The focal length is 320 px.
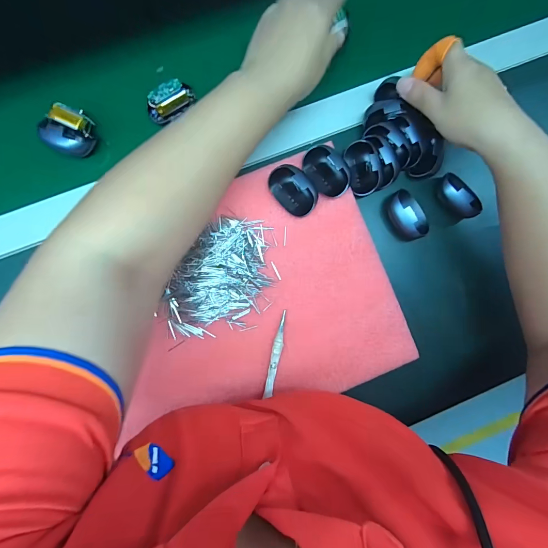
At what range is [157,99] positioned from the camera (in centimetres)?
33.8

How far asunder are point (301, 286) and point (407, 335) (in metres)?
0.135

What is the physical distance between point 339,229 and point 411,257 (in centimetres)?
9.8

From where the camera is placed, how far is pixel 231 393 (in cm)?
33.9

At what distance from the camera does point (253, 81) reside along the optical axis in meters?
0.260

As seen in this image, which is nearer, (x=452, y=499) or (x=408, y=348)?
(x=452, y=499)

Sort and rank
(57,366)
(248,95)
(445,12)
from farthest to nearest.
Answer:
(445,12) > (248,95) > (57,366)

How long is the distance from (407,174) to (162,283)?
0.293 metres

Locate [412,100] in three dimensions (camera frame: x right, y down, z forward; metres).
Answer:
(0.143, -0.179, 0.324)

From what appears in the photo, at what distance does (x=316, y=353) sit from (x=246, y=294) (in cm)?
10.2

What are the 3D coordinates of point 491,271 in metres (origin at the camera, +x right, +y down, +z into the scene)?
(0.260, -0.003, 0.370)

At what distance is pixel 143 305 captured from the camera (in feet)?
0.771

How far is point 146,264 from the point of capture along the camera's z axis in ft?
0.752

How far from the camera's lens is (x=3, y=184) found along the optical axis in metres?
0.770

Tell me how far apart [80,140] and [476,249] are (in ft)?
1.519

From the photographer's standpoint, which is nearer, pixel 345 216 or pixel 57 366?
pixel 57 366

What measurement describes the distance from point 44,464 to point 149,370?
0.189m

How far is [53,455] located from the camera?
5.83 inches

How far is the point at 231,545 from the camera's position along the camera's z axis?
0.542 ft

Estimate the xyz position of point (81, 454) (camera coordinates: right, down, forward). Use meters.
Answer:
(-0.094, 0.089, 0.157)

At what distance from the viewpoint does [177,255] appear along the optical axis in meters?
0.261

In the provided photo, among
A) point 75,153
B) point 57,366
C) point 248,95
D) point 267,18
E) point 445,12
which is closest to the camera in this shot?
point 57,366

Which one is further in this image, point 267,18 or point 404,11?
point 404,11
